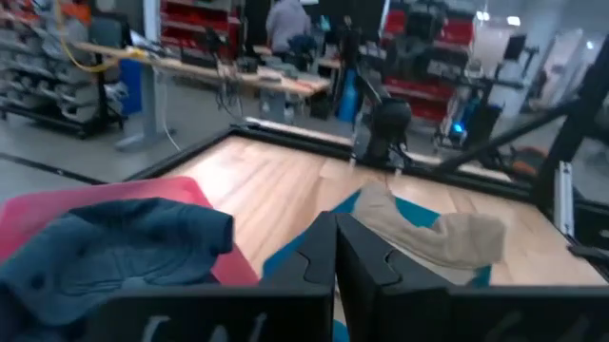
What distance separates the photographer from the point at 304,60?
3053 millimetres

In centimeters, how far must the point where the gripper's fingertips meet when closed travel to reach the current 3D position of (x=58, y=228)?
26.0

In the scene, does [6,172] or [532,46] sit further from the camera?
[532,46]

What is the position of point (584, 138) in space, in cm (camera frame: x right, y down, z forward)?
(55.0, -7.1, 60.3)

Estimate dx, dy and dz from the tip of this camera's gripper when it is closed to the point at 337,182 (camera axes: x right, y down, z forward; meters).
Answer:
(0.051, -0.002, 0.513)

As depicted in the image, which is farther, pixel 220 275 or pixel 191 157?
pixel 191 157

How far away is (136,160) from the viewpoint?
9.065ft

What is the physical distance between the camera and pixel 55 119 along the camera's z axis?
121.09 inches

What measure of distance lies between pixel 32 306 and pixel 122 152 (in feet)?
10.10

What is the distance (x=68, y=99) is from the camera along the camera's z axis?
291.1 centimetres

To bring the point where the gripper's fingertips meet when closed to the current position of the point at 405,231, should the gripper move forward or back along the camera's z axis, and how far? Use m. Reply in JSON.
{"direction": "forward", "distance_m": 0.212}

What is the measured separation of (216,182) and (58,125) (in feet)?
11.35

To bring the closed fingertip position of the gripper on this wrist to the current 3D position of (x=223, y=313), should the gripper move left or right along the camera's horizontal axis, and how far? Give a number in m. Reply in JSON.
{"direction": "left", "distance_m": 0.020}

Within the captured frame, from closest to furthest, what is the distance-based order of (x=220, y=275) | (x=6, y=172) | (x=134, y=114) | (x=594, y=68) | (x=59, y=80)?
(x=220, y=275), (x=594, y=68), (x=6, y=172), (x=59, y=80), (x=134, y=114)

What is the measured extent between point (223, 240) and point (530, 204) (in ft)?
2.28

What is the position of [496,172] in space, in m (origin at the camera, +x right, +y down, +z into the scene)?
(0.482, -0.004, 0.780)

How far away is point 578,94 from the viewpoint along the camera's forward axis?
0.58 meters

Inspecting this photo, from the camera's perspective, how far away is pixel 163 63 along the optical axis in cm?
237.2

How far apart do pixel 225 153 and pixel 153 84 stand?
2.83m

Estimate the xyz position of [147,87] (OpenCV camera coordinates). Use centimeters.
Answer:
(-156.6, -85.1, 301.1)

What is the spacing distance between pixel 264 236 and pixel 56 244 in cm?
23.0

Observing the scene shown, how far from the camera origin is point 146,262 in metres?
0.27

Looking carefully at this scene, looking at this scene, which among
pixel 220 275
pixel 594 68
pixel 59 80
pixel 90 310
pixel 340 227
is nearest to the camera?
pixel 340 227

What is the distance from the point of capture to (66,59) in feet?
8.95

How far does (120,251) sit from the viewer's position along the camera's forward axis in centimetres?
28.0

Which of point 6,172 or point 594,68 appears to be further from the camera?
point 6,172

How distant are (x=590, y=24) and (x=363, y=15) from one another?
2.74 m
